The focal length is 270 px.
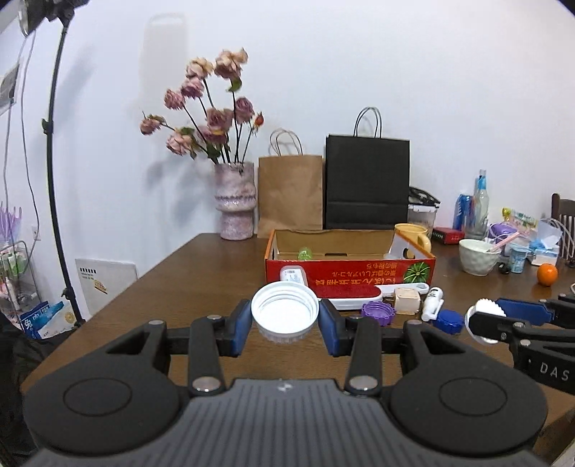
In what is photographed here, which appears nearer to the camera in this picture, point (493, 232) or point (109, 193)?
point (493, 232)

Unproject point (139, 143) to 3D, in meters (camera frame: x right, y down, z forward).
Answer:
(-0.574, -0.375, 0.888)

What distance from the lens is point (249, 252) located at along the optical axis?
28.52 inches

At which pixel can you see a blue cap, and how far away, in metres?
[449,320], 0.351 metres

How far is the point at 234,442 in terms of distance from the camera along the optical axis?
0.040m

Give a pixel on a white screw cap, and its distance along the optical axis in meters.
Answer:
(285, 308), 0.148 meters

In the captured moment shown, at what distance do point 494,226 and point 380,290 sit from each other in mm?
567

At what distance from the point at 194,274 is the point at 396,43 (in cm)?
99.6

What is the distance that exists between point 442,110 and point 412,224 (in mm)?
465

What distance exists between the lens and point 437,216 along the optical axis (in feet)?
2.869

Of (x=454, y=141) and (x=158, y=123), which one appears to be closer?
(x=158, y=123)

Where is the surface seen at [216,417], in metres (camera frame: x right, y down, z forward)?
(-0.015, 0.038, 0.047)

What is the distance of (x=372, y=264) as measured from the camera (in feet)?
1.528

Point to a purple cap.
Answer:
[377,311]

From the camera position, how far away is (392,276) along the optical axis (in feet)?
1.550

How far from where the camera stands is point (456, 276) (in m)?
0.547

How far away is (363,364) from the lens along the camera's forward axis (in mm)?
69

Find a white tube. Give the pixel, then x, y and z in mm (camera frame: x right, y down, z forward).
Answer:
(433, 301), at (247, 104, 394)

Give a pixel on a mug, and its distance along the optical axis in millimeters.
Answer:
[413, 234], 651 millimeters

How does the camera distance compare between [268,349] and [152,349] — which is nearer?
[152,349]

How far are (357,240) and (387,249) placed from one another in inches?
3.64

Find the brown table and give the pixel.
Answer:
(201, 272)

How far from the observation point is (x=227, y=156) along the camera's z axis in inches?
30.19
